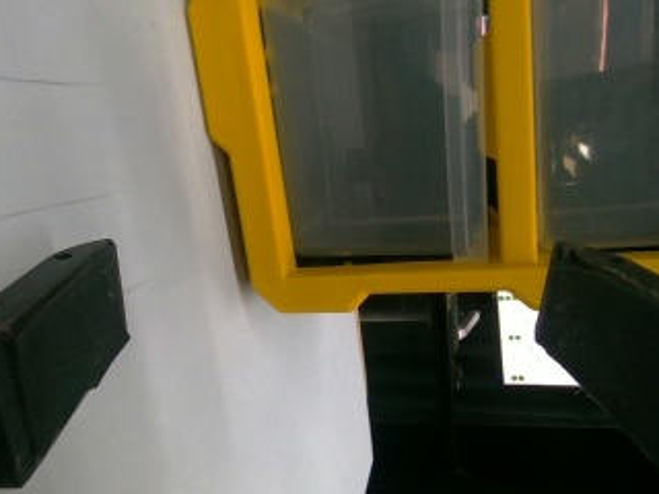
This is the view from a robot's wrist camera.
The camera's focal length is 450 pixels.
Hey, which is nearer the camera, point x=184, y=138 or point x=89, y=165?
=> point x=89, y=165
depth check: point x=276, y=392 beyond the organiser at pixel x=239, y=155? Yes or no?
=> yes
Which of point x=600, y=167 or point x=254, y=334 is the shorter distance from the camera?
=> point x=600, y=167
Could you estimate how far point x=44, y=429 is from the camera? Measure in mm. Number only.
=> 60
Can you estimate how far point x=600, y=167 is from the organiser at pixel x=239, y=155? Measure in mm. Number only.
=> 128
